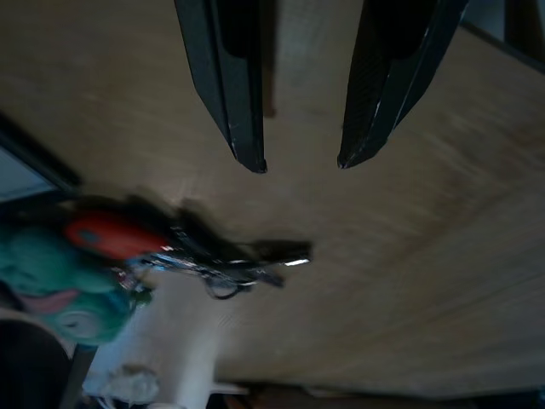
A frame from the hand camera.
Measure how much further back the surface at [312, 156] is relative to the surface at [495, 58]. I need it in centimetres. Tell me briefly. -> Roughly 3.8 cm.
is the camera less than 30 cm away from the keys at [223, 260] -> Yes
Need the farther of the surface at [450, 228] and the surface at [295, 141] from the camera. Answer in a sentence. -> It's the surface at [450, 228].
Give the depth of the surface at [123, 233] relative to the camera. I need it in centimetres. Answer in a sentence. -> Its depth is about 18.4 cm.
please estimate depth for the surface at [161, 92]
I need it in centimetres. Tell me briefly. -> Roughly 12.5 cm from the viewpoint.
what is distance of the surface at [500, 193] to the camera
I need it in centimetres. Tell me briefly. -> Estimated at 14.7 cm.
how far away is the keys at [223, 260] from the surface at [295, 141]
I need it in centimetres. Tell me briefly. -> About 10.0 cm.
